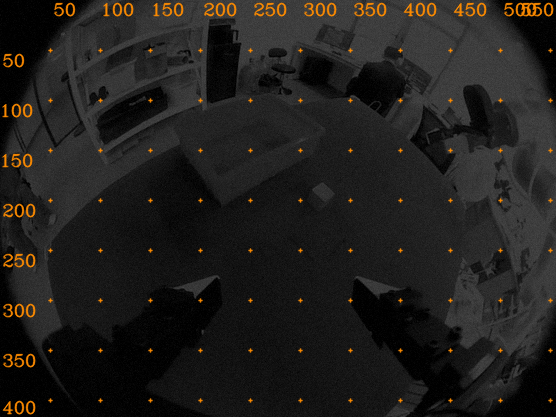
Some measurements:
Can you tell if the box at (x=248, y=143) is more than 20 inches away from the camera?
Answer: no
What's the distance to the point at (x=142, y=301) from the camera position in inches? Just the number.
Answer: 6.7
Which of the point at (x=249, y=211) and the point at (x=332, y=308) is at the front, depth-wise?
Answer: point at (x=332, y=308)
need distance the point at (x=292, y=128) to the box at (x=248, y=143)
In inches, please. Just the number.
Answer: 3.8
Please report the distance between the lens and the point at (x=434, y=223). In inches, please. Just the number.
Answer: 14.5
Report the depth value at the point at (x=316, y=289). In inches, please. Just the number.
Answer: 9.4
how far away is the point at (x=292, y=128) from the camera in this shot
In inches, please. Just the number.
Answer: 14.0
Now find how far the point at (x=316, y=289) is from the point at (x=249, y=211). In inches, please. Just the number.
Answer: 6.0
